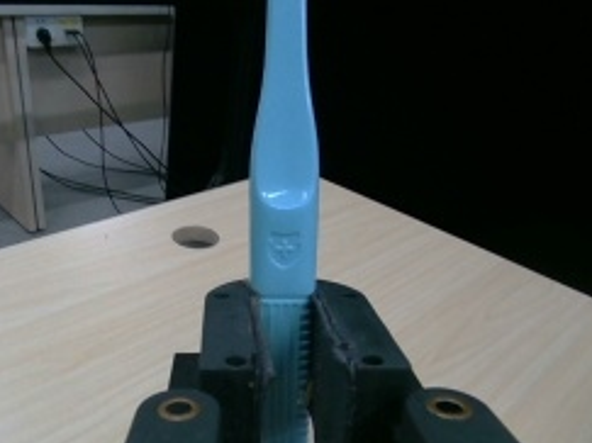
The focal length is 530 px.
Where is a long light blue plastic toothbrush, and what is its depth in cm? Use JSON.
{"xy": [283, 159], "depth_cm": 9.3}
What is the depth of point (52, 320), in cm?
40.5
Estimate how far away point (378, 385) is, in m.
0.074
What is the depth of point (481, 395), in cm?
38.4
